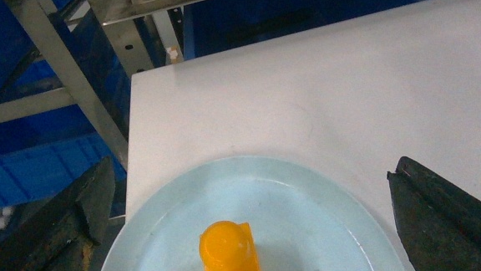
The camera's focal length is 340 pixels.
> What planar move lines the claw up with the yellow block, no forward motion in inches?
left 0.1 and down 3.2
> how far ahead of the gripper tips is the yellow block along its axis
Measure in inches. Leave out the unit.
1.1
